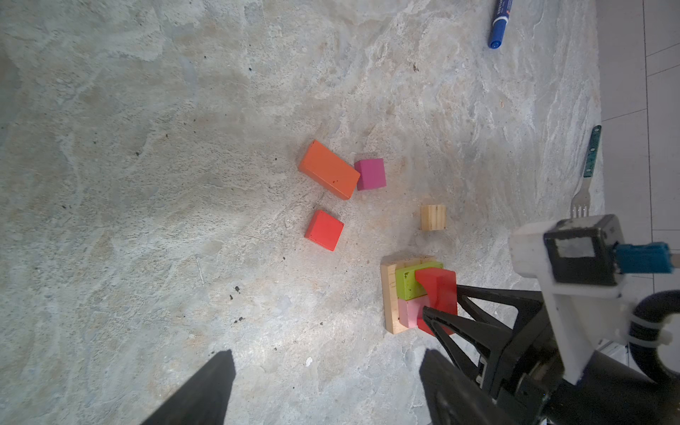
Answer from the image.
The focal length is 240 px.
To reach the red arch, what x, y, z offset in mm should be added to the fingertip position? Axes are the camera's: x right, y down, z forward.
(114, 10, 145)

